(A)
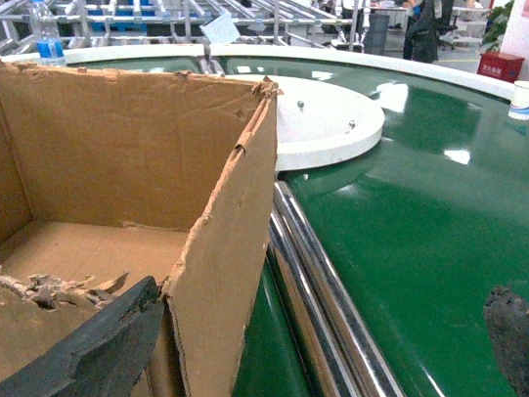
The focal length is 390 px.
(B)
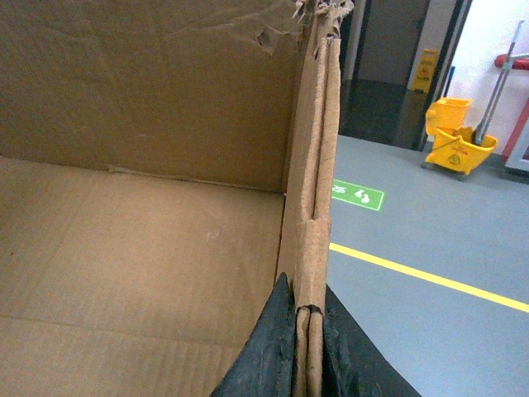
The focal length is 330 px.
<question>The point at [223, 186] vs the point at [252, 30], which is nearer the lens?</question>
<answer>The point at [252, 30].</answer>
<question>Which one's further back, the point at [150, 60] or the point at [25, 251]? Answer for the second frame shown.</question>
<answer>The point at [25, 251].</answer>
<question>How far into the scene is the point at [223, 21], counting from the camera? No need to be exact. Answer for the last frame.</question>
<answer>19 centimetres.</answer>
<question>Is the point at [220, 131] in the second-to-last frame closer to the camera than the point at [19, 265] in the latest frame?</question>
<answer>No.</answer>
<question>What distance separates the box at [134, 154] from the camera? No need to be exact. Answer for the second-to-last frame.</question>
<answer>45 centimetres.</answer>
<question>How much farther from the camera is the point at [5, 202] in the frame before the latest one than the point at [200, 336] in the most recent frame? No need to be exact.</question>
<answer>23 centimetres.</answer>
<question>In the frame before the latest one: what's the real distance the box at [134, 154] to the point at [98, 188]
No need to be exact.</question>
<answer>7 centimetres.</answer>
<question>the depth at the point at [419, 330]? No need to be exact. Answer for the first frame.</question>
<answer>38 centimetres.</answer>
